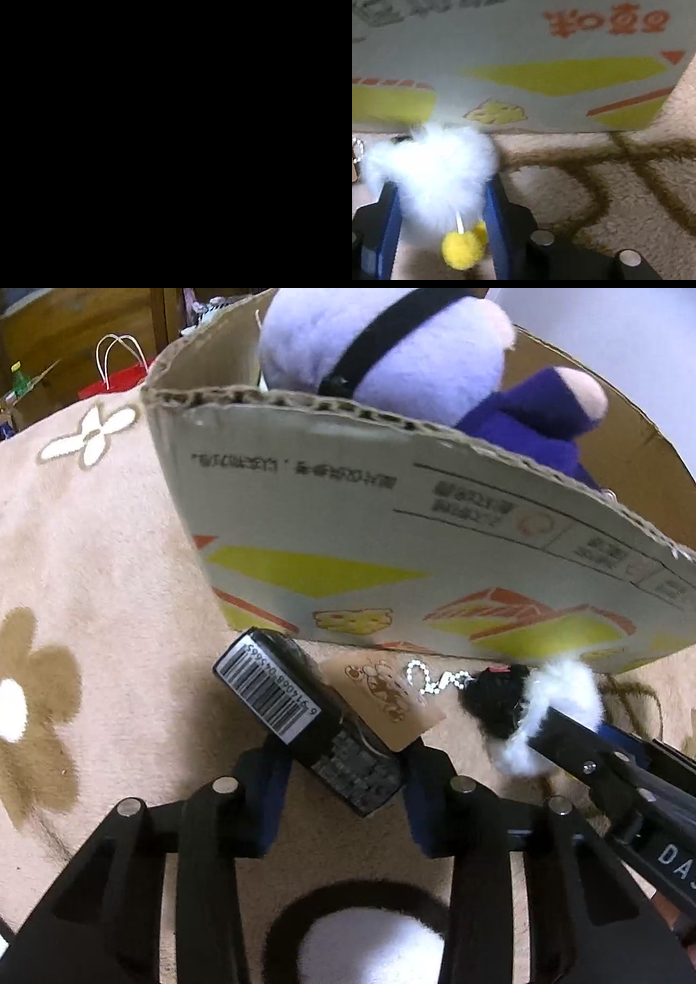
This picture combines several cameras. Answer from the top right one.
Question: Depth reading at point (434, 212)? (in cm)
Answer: 10.4

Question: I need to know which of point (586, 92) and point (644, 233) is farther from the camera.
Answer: point (644, 233)

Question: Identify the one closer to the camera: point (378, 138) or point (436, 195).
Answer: point (436, 195)

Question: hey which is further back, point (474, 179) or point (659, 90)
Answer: point (474, 179)

